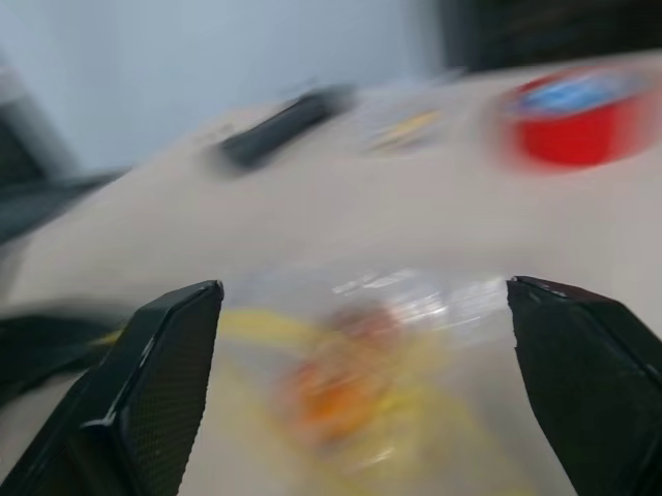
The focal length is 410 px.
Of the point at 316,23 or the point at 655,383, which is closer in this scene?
the point at 655,383

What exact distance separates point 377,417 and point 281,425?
50 millimetres

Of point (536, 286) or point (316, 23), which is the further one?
point (316, 23)

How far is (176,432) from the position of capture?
0.070 m

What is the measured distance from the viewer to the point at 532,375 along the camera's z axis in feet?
0.282

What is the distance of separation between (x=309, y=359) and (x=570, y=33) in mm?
956

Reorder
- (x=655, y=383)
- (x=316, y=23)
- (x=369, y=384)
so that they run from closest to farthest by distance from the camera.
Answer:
(x=655, y=383)
(x=369, y=384)
(x=316, y=23)

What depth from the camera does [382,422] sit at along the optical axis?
19.8 centimetres

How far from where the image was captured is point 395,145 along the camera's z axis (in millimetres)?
447

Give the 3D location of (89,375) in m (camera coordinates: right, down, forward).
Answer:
(-0.036, 0.020, 0.061)

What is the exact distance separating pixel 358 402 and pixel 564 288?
0.150 meters

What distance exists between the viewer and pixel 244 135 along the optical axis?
526 millimetres

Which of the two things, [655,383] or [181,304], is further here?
[181,304]

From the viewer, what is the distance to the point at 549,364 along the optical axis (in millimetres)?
79

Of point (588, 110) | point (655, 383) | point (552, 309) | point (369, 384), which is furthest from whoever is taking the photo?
point (588, 110)

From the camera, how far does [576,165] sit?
33.5 centimetres

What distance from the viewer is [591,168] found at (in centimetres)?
32.8

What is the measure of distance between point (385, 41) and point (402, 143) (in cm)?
52.4

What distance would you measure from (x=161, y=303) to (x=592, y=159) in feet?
1.201

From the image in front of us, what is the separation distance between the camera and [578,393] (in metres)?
0.070

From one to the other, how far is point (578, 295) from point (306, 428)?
0.165 meters

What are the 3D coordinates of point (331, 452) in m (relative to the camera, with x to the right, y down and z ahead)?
(0.003, 0.098, 0.194)

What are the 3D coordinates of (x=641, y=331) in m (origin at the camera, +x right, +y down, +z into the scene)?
(0.052, 0.014, 0.066)
